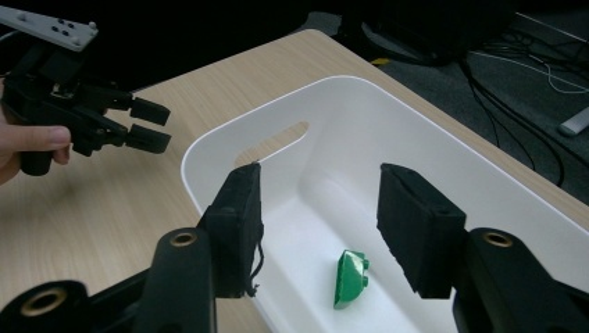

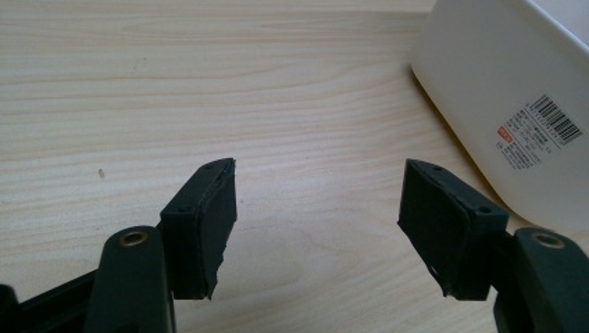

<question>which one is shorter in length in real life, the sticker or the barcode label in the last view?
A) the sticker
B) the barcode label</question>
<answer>B</answer>
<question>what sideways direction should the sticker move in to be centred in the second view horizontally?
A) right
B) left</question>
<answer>B</answer>
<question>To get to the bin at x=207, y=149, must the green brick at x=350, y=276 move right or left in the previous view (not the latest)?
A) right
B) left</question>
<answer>B</answer>
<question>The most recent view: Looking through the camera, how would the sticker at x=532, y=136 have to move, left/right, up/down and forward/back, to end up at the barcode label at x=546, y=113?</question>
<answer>right by 0.0 inches; up by 0.4 inches; back by 0.3 inches</answer>
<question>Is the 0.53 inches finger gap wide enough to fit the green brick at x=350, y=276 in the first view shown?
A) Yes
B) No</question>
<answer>B</answer>
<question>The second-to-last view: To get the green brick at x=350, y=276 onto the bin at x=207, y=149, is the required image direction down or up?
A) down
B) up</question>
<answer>B</answer>
